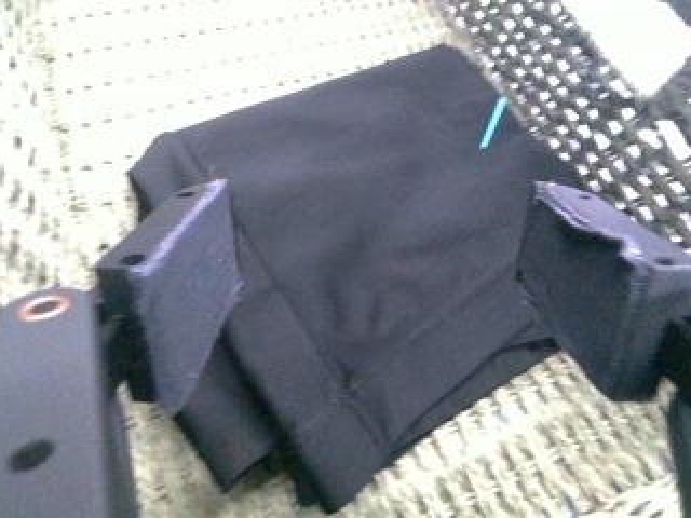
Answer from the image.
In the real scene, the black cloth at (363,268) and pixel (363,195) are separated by 0.04 m, point to point.
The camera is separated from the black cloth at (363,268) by 0.19 m.
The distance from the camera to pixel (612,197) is 0.24 m.
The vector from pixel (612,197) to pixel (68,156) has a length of 0.27 m.
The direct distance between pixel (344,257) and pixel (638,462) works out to 0.16 m.
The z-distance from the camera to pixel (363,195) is 0.21 m.
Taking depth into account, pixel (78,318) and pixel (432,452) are 0.16 m apart.
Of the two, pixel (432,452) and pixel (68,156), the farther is pixel (68,156).
